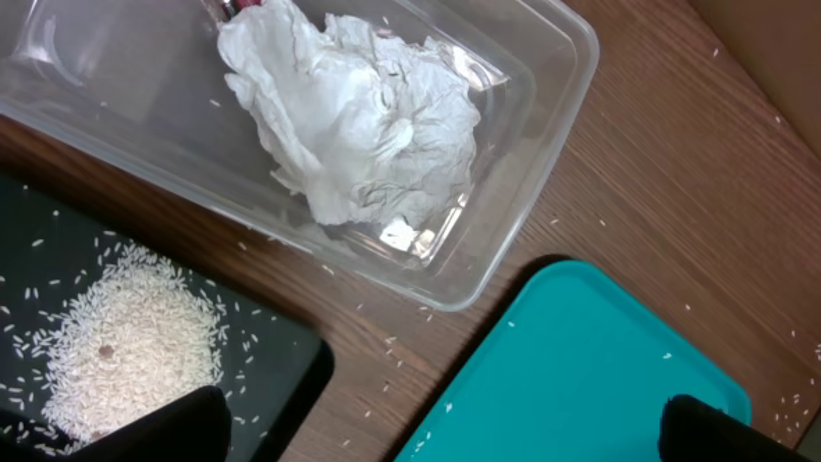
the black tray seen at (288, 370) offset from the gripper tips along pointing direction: 199 mm
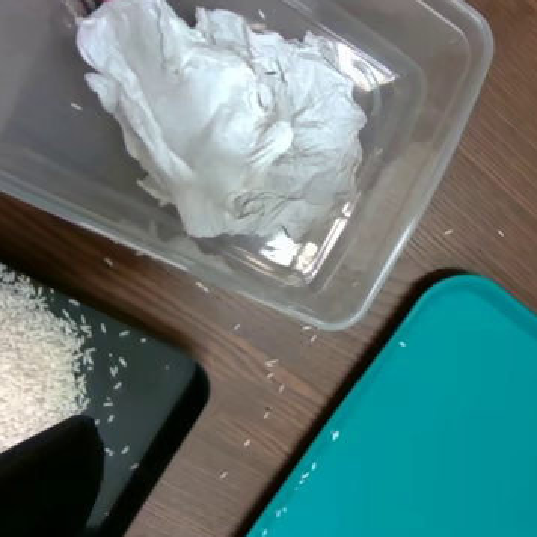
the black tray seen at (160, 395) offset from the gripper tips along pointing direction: 199 mm
